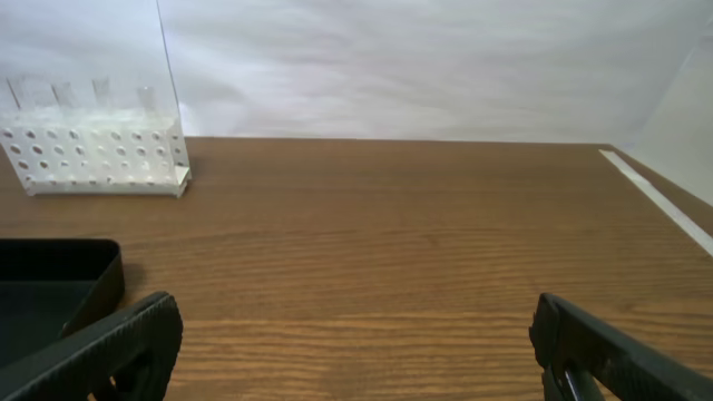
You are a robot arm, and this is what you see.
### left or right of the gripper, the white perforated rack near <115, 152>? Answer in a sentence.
Pretty sure it's left.

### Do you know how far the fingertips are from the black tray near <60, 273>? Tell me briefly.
33.5 cm away.

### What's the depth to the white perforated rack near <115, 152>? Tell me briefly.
Roughly 41.1 cm.

